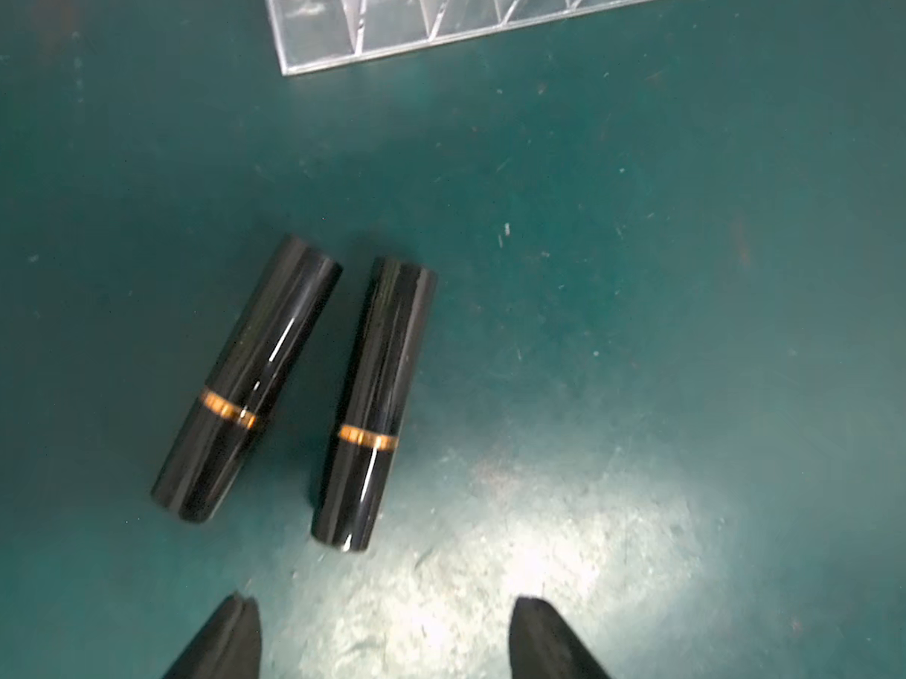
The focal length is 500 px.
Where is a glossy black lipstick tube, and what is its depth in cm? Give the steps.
Location: (238, 397)
Edge pixels: (176, 515), (315, 248)
Size in the image = √((315 − 176)² + (515 − 248)²) = 301 px
Physical size ≈ 7.9 cm
Distance from the camera = focal length × physical size / size in the image = 500 × 7.9 / 301 = 13.1 cm
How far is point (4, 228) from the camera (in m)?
0.142
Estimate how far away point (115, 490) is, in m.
0.148
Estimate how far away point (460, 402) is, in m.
0.159
